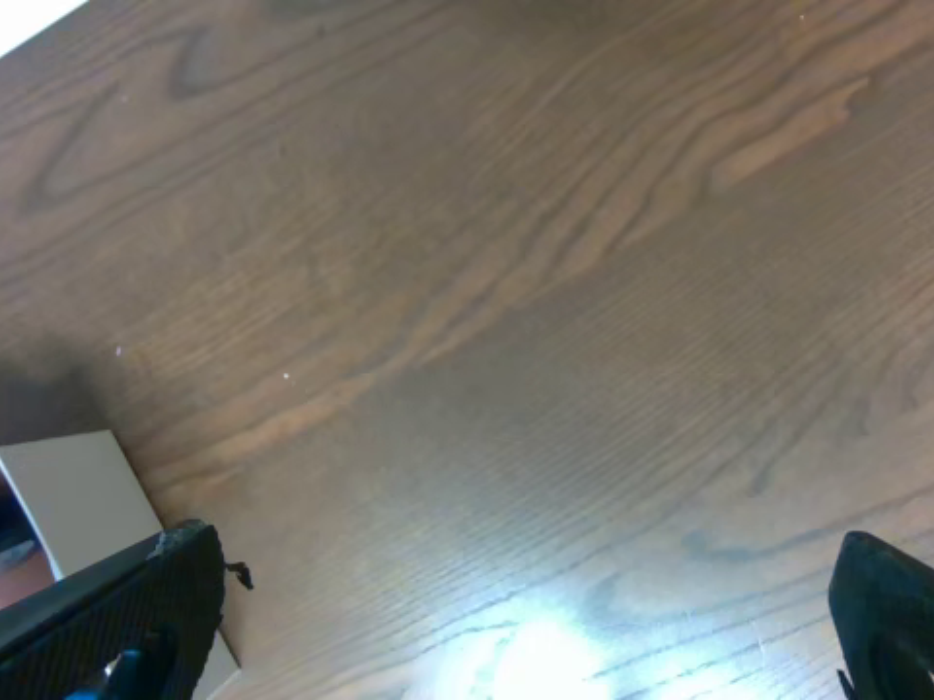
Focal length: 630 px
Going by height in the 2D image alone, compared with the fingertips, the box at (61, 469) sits higher.
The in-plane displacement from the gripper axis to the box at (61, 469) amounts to 28.2 cm to the left and 15.5 cm down.
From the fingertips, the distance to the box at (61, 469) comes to 40.3 cm.
